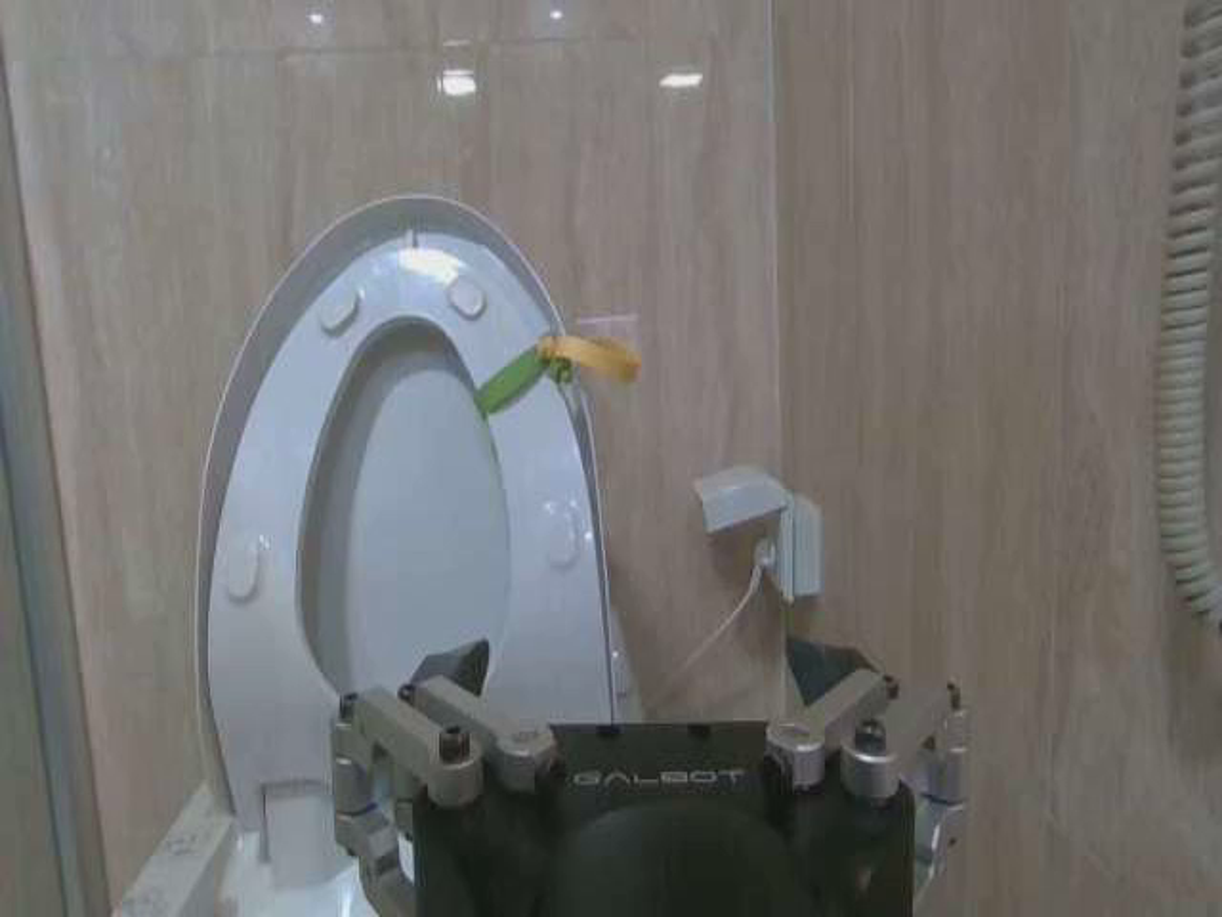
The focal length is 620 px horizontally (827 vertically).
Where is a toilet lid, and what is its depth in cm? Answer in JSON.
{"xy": [388, 526], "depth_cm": 63.4}
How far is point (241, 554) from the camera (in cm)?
56.6
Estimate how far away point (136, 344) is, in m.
0.864
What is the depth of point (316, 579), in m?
0.592
